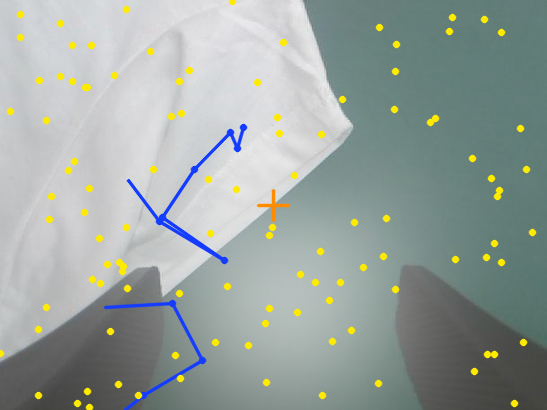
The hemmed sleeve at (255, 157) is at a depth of 21.4 centimetres.
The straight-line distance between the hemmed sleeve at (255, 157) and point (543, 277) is 15.9 centimetres.
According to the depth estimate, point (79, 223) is 22.0 centimetres from the camera.
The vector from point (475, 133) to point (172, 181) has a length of 14.9 centimetres.
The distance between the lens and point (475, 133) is 21.7 centimetres.
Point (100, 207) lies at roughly 21.8 centimetres from the camera.
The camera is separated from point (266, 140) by 21.2 centimetres.
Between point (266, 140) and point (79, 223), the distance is 10.0 centimetres.
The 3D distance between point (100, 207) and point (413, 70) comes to 16.4 centimetres.
